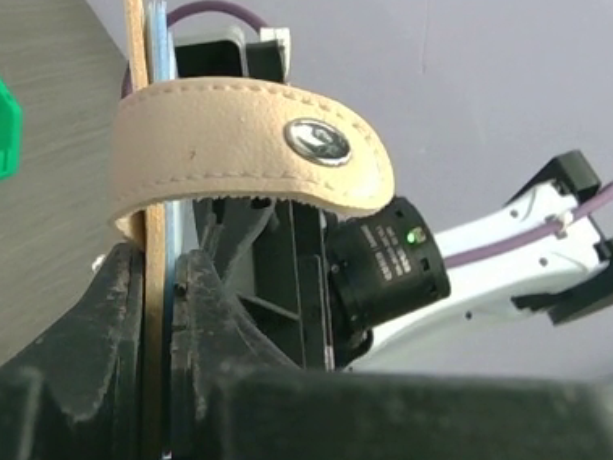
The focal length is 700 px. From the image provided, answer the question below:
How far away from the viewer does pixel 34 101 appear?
2.458ft

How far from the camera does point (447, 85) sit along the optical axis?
0.848m

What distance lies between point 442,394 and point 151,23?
12.7cm

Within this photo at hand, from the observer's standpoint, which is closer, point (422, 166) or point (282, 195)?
point (282, 195)

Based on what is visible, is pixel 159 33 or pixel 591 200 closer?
pixel 159 33

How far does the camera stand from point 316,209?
0.300 meters

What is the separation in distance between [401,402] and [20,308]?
2.051 ft

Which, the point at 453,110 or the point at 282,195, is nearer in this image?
the point at 282,195

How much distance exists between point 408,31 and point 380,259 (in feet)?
1.829

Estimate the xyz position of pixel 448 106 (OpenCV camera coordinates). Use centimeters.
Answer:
(16.1, -14.6, 85.4)

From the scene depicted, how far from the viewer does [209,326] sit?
0.097m

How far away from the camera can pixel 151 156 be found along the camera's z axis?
4.34 inches

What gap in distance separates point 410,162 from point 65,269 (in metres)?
0.440

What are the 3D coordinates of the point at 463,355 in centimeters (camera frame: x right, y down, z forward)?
(18.8, 15.4, 94.1)

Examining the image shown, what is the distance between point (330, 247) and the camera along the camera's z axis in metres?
0.355

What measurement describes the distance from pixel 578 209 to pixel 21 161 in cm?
51.0

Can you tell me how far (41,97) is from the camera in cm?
76.1

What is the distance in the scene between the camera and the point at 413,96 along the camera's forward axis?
0.864 meters

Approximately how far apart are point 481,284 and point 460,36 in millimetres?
454

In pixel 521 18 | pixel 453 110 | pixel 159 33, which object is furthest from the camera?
pixel 453 110

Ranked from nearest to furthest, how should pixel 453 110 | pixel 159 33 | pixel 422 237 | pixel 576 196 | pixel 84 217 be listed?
pixel 159 33
pixel 422 237
pixel 576 196
pixel 84 217
pixel 453 110

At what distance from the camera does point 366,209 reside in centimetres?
11.3

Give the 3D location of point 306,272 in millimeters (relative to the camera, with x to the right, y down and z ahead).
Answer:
(-1, 16, 278)
